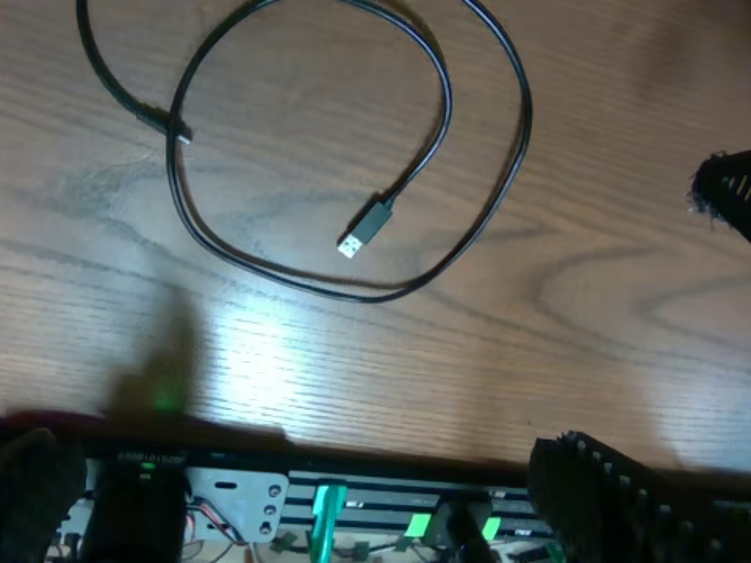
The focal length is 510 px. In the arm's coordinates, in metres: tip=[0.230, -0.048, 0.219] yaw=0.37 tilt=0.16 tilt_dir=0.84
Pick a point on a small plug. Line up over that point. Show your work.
Small plug: at (371, 219)
Where the gripper would land: (252, 196)
Offset right in the picture: about 0.073 m
Offset up in the picture: about -0.016 m
Picture right, in the arm's axes = (cos(yaw), sin(yaw)) = (cos(0.37), sin(0.37)) = (0.932, 0.362)
Picture up, in the arm's axes = (-sin(yaw), cos(yaw)) = (-0.362, 0.932)
Move = offset right * picture right + offset up * picture up = 0.073 * (0.932, 0.362) + (-0.016) * (-0.362, 0.932) = (0.074, 0.012) m
New position = tip + move = (0.230, -0.048) + (0.074, 0.012) = (0.304, -0.036) m
Length of the move = sqrt(0.074^2 + 0.012^2) = 0.075 m
Lined up to begin with (within 0.02 m)? 0.075 >= 0.02, so no
